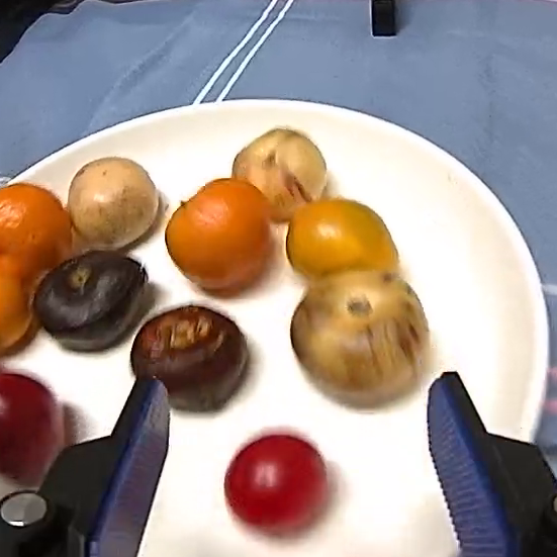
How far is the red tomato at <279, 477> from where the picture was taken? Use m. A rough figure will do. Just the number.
0.16
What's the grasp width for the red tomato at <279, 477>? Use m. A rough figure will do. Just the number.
0.03
